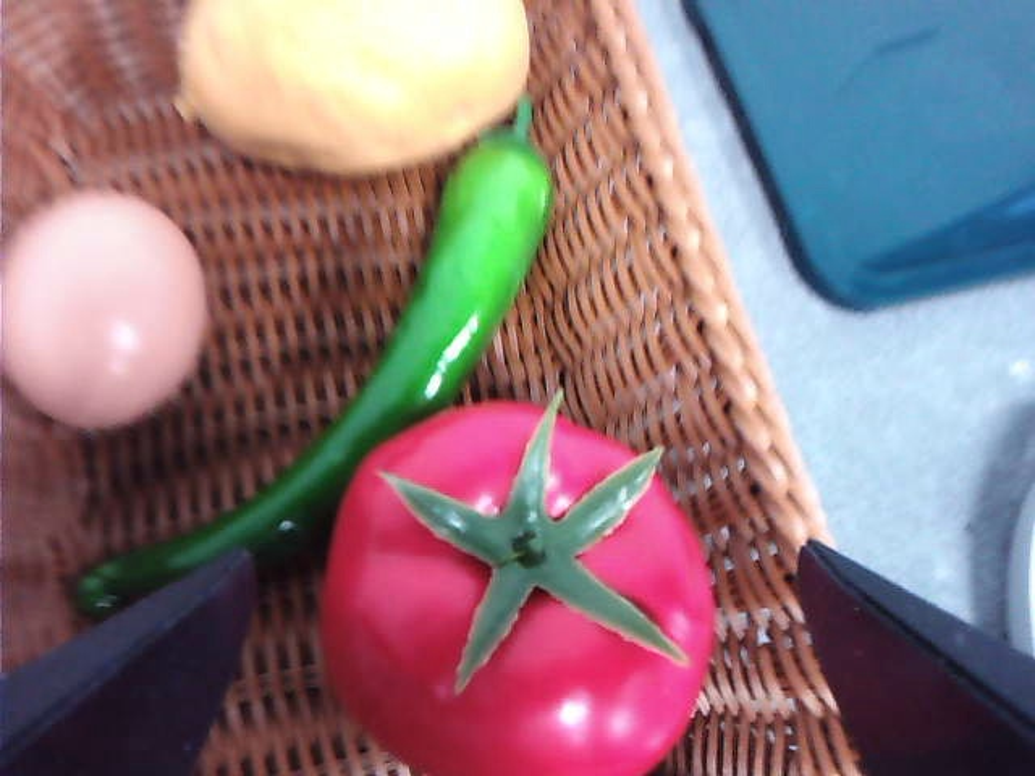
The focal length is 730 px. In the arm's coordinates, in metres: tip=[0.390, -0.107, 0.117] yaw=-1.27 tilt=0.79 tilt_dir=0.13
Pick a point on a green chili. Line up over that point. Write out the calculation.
Green chili: pixel (437, 322)
Spot straight below the gripper: (527, 574)
Gap right in the picture ≈ -0.018 m
Gap up in the picture ≈ 0.068 m
Picture right, in the arm's axes = (cos(yaw), sin(yaw)) = (cos(-1.27), sin(-1.27)) = (0.296, -0.955)
Picture up, in the arm's axes = (-sin(yaw), cos(yaw)) = (0.955, 0.296)
Move = gap right · picture right + gap up · picture up = -0.018 · (0.296, -0.955) + 0.068 · (0.955, 0.296) = (0.060, 0.037) m
New position = tip + move = (0.390, -0.107) + (0.060, 0.037) = (0.450, -0.070) m
Length of the move = √(0.060² + 0.037²) = 0.070 m
Lined up already (within 0.02 m)? 0.070 ≥ 0.02, so no
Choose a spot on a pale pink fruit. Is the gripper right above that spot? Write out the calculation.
Pale pink fruit: pixel (99, 309)
Spot straight below the gripper: (527, 574)
Gap right in the picture ≈ -0.093 m
Gap up in the picture ≈ 0.060 m
Picture right, in the arm's axes = (cos(yaw), sin(yaw)) = (cos(-1.27), sin(-1.27)) = (0.296, -0.955)
Picture up, in the arm's axes = (-sin(yaw), cos(yaw)) = (0.955, 0.296)
Move = gap right · picture right + gap up · picture up = -0.093 · (0.296, -0.955) + 0.060 · (0.955, 0.296) = (0.030, 0.107) m
New position = tip + move = (0.390, -0.107) + (0.030, 0.107) = (0.420, 0.000) m
Length of the move = √(0.030² + 0.107²) = 0.111 m
Lined up (within 0.02 m)? 0.111 ≥ 0.02, so no
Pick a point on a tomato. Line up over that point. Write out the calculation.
Tomato: pixel (519, 590)
Spot straight below the gripper: (527, 574)
Gap right in the picture ≈ -0.002 m
Gap up in the picture ≈ -0.004 m
Picture right, in the arm's axes = (cos(yaw), sin(yaw)) = (cos(-1.27), sin(-1.27)) = (0.296, -0.955)
Picture up, in the arm's axes = (-sin(yaw), cos(yaw)) = (0.955, 0.296)
Move = gap right · picture right + gap up · picture up = -0.002 · (0.296, -0.955) + (-0.004) · (0.955, 0.296) = (-0.004, 0.001) m
New position = tip + move = (0.390, -0.107) + (-0.004, 0.001) = (0.386, -0.106) m
Length of the move = √((-0.004)² + 0.001²) = 0.004 m
Lined up already (within 0.02 m)? 0.004 < 0.02, so yes
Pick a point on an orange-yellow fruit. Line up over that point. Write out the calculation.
Orange-yellow fruit: pixel (351, 73)
Spot straight below the gripper: (527, 574)
Gap right in the picture ≈ -0.042 m
Gap up in the picture ≈ 0.121 m
Picture right, in the arm's axes = (cos(yaw), sin(yaw)) = (cos(-1.27), sin(-1.27)) = (0.296, -0.955)
Picture up, in the arm's axes = (-sin(yaw), cos(yaw)) = (0.955, 0.296)
Move = gap right · picture right + gap up · picture up = -0.042 · (0.296, -0.955) + 0.121 · (0.955, 0.296) = (0.103, 0.076) m
New position = tip + move = (0.390, -0.107) + (0.103, 0.076) = (0.493, -0.031) m
Length of the move = √(0.103² + 0.076²) = 0.128 m
Lined up already (within 0.02 m)? 0.128 ≥ 0.02, so no
